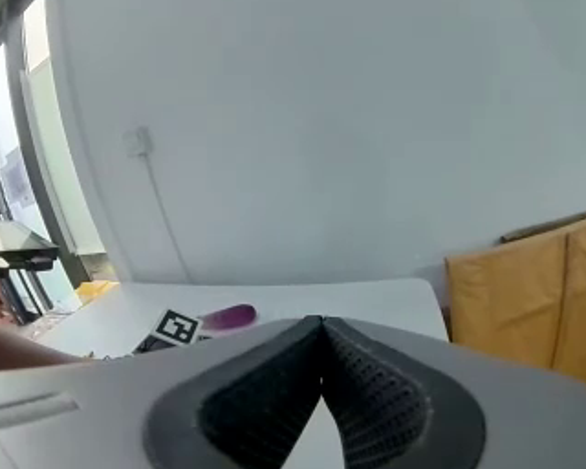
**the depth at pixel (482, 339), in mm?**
About 748 mm.

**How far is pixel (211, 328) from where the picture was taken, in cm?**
About 65.4 cm.

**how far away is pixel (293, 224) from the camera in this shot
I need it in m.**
About 0.841 m.

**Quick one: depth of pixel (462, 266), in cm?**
About 68.2 cm.

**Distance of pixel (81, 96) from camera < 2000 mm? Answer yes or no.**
Yes.

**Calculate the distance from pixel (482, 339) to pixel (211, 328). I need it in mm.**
About 779 mm.

